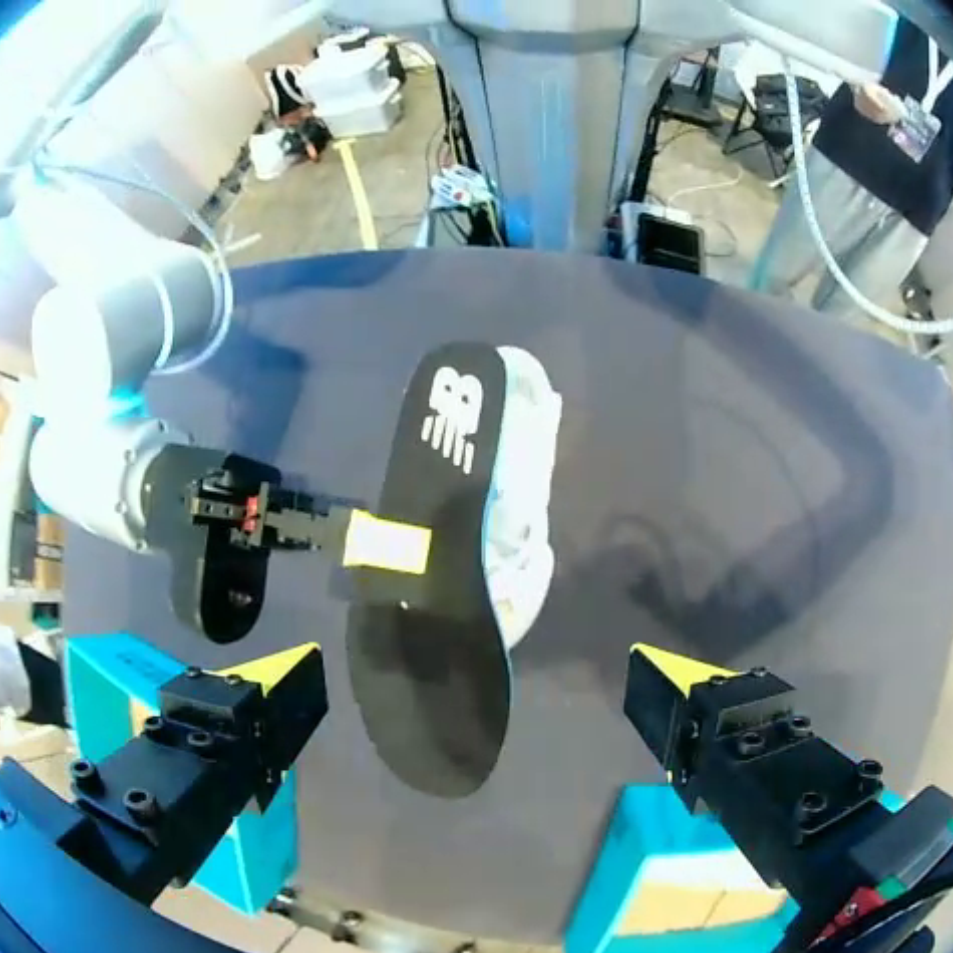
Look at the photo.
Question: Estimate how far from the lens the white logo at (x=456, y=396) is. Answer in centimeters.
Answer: Close to 22.6 cm.

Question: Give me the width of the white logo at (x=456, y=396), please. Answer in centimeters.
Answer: Just about 2.9 cm.

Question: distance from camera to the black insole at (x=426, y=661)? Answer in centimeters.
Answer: I'd say 20.4 cm.

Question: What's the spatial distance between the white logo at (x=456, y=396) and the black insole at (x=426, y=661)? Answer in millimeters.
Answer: Around 141 mm, point to point.

